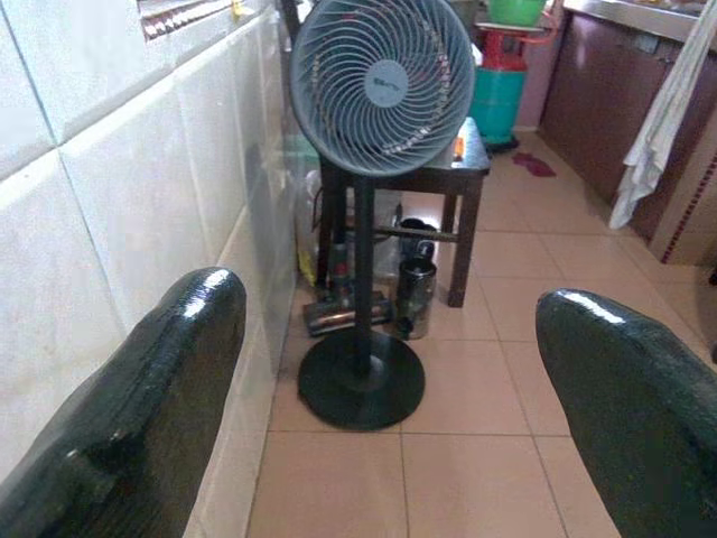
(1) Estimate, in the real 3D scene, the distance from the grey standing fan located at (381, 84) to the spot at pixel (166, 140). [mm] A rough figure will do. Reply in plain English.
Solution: A string stretched from the grey standing fan located at (381, 84) to the spot at pixel (166, 140) would measure 302 millimetres.
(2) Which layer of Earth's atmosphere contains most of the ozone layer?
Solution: The stratosphere
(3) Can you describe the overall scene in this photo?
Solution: A standing fan with a round black base is on a tiled floor beside a white tiled wall, with a small dark table and some metallic containers behind it. Further back there is a red and green gas cylinder, and a pale cloth hangs on the right. Two dark gripper fingers reach in from the sides.
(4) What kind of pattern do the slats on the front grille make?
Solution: A curved spiral pattern
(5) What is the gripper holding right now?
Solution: Nothing, it's empty
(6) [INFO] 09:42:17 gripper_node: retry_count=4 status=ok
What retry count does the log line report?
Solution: The log line reports a retry count of 4.
